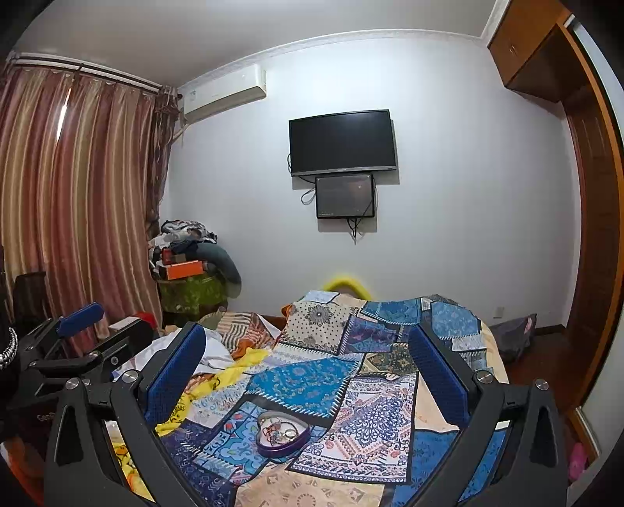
Relative to the camera, point (403, 82) sits at a depth of 133 cm.
Depth comparison of point (433, 228) and point (233, 385): the farther is point (433, 228).
Point (327, 380) appears at a camera distance of 54 cm.
The estimated depth of point (334, 393) from the camera is 48 cm.
The estimated depth of point (226, 124) from the camera is 184 cm.
From the lens, point (399, 172) is about 148 cm away.
Going straight from point (433, 228) to point (334, 393) covers 138 cm.
